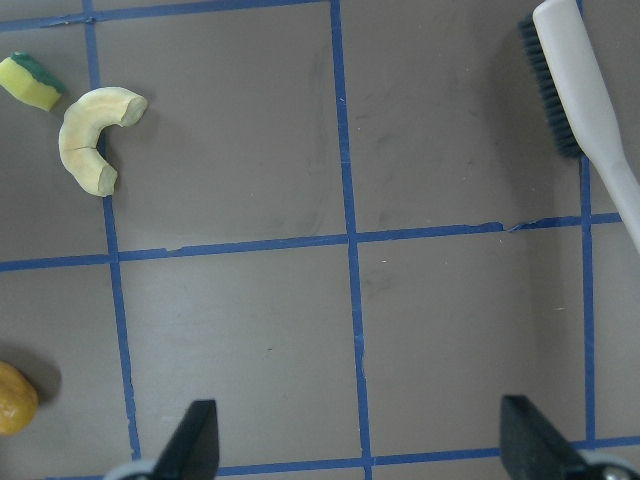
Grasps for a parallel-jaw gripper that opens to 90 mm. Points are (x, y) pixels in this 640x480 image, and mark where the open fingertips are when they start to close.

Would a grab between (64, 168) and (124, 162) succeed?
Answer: Yes

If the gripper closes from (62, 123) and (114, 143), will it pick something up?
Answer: Yes

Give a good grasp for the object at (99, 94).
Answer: [[57, 129], [119, 142]]

